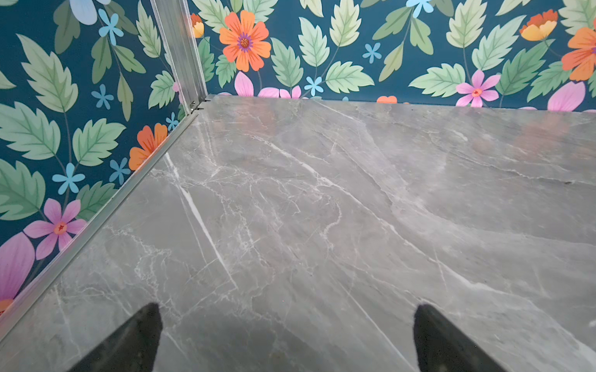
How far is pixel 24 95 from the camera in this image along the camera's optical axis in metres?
0.24

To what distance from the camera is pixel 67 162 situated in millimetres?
283

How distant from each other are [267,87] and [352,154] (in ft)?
0.75

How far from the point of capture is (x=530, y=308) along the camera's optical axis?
18.7cm

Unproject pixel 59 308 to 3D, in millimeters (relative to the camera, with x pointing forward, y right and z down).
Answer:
(191, -178, 85)

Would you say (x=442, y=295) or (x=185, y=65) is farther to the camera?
(x=185, y=65)

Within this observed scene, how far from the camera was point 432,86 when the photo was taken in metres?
0.41

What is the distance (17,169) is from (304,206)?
0.908 ft

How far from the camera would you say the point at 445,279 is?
20.2cm

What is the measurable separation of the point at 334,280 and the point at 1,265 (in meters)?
0.30

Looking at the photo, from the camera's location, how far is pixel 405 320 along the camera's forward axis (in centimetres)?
18.2

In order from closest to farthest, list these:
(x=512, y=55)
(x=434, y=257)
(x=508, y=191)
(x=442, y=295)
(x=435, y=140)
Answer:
(x=442, y=295), (x=434, y=257), (x=508, y=191), (x=435, y=140), (x=512, y=55)

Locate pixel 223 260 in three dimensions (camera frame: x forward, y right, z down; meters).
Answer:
(0.216, -0.062, 0.057)

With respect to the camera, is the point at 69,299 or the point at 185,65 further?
the point at 185,65

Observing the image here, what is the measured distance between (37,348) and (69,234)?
0.16 meters

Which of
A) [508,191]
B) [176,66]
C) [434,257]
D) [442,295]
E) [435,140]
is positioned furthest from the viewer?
[176,66]

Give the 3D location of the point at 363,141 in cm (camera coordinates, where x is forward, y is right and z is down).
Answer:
(33.3, 8.3, -5.3)

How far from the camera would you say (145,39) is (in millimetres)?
373

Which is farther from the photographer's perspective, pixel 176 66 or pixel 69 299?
pixel 176 66

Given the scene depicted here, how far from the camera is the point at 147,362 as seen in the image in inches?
2.88

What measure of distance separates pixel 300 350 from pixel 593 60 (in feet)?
1.70

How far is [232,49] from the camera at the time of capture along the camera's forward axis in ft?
1.40

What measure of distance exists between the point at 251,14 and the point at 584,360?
1.575 feet
